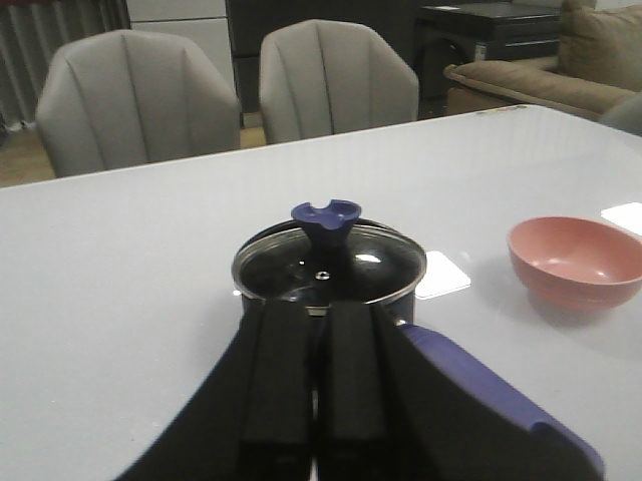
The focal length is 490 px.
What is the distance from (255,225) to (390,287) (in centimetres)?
34.2

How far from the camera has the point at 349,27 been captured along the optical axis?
1.447 meters

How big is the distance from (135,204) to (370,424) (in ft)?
2.446

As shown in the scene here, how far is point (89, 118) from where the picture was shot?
4.084 feet

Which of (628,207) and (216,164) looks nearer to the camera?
(628,207)

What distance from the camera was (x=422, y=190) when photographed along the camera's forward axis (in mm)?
775

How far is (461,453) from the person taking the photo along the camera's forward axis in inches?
2.41

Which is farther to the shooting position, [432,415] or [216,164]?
[216,164]

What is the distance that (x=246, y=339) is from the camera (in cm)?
9.3

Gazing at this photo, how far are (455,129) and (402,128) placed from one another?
0.109m

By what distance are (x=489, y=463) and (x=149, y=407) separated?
412 millimetres

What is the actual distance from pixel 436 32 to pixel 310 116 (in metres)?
1.181

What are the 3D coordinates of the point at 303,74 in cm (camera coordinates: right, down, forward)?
(-5.3, -41.1, 141.0)

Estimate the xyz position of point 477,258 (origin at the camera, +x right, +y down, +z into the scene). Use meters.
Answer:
(0.188, 0.048, 0.593)

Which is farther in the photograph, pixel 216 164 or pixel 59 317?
pixel 216 164

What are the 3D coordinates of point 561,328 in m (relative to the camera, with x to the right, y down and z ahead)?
(0.232, 0.107, 0.481)

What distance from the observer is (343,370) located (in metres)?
0.089

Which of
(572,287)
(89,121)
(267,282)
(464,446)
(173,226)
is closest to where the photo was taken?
(464,446)

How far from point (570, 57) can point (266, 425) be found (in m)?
2.153

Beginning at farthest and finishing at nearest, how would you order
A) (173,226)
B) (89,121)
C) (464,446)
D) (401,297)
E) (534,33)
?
1. (534,33)
2. (89,121)
3. (173,226)
4. (401,297)
5. (464,446)

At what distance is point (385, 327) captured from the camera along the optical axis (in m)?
0.105

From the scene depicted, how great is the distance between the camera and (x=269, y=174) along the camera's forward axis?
0.852 meters

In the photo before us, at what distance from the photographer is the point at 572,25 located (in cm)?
184.1
